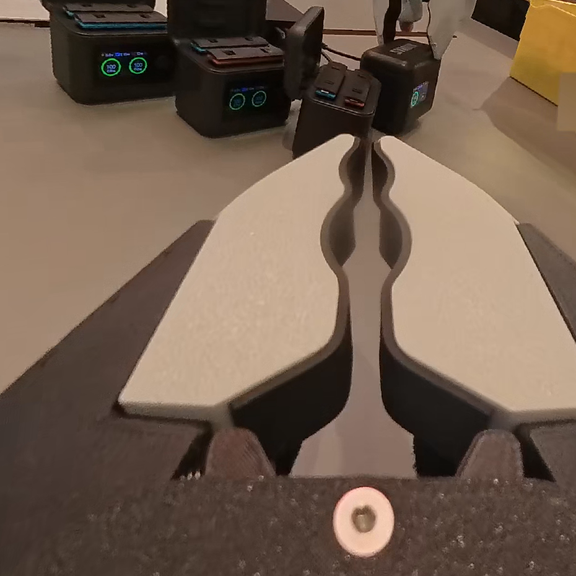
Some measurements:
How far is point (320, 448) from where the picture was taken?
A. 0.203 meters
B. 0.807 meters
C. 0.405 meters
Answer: A
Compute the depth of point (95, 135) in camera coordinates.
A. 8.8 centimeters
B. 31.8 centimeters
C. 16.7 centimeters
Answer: B
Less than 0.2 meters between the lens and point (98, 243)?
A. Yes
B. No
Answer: B
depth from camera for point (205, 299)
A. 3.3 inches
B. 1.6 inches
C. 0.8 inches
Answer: A
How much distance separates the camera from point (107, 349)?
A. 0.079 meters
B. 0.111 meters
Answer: A
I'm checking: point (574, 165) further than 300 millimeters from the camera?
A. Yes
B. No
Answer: A
